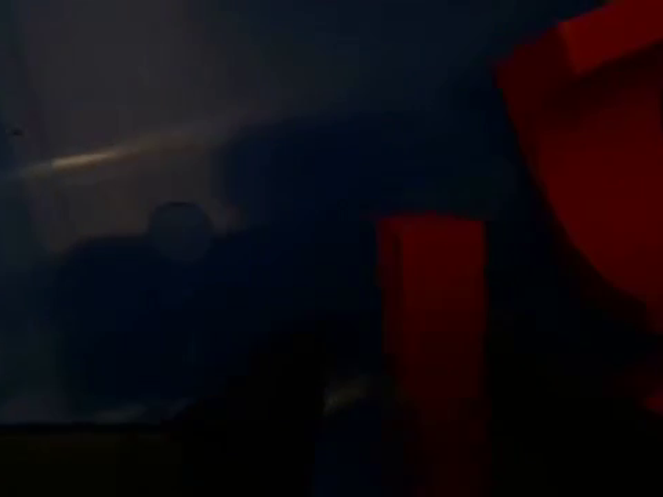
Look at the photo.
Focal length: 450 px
how much deeper in the frame is point (x=636, y=272) than point (x=478, y=267)
In mm, please. Roughly is fine. Write numbers in words.
twenty-one millimetres
distance camera point (x=220, y=301)
In mm, please. Roughly is fine. Write numbers in words.
one hundred thirteen millimetres
Looking at this photo, what's the depth of point (x=223, y=174)? In mm, please. Roughly is fine. Write numbers in words.
one hundred nine millimetres
What's the 3D distance point (x=220, y=301) to point (x=223, y=174)? In mm, please. Roughly is fine. Write numbers in words.
thirty-one millimetres
Estimate the distance from the camera to point (x=409, y=221). In mm, please. Roughly is fine. Write numbers in words.
one hundred millimetres
what is distance of point (x=347, y=398) to the camera
In mm, please. Roughly is fine. Write numbers in words.
one hundred seventeen millimetres
What's the depth of point (x=466, y=207) in this frame? In mm, please. Roughly is fine. Write numbers in words.
one hundred twelve millimetres
Report the point-to-point distance between point (x=478, y=267) and point (x=466, y=207). In mm, please. Roughly is fine. Write numbers in words.
twenty-eight millimetres
